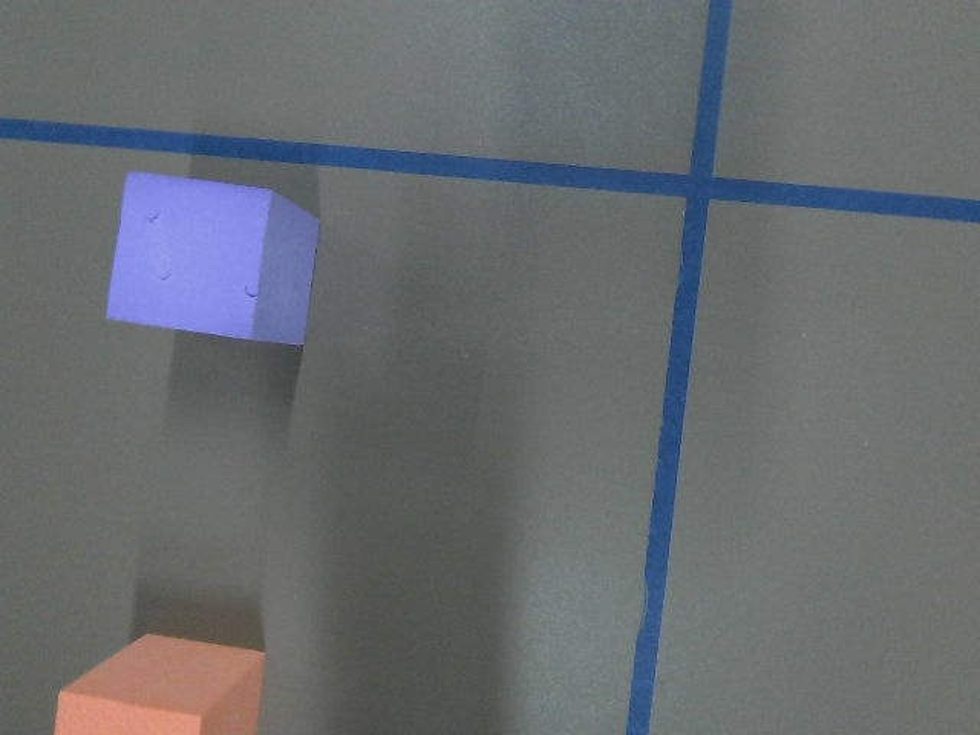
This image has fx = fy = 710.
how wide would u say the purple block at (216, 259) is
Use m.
0.081 meters
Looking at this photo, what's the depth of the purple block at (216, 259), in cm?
27.6 centimeters
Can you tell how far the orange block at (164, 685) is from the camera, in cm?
28.9 centimeters
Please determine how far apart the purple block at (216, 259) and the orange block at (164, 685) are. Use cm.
17.5 centimeters
